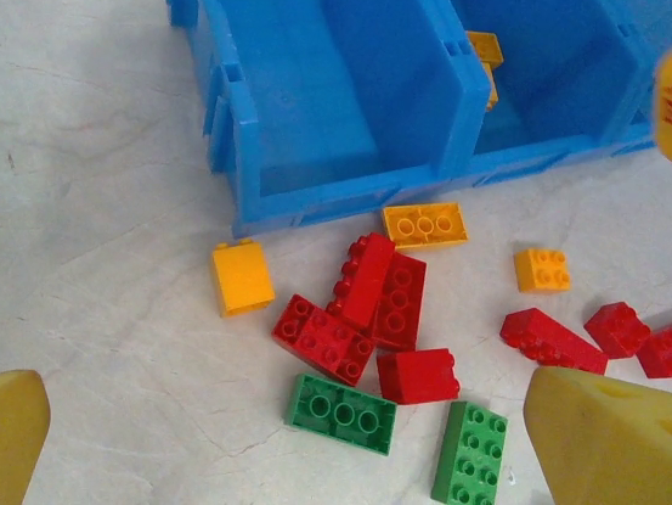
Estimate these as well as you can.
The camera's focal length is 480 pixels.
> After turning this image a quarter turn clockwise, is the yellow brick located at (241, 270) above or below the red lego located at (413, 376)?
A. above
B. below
A
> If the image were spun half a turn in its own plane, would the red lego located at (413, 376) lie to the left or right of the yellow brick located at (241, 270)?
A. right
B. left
B
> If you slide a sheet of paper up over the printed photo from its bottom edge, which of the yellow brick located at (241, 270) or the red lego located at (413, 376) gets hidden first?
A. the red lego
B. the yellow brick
A
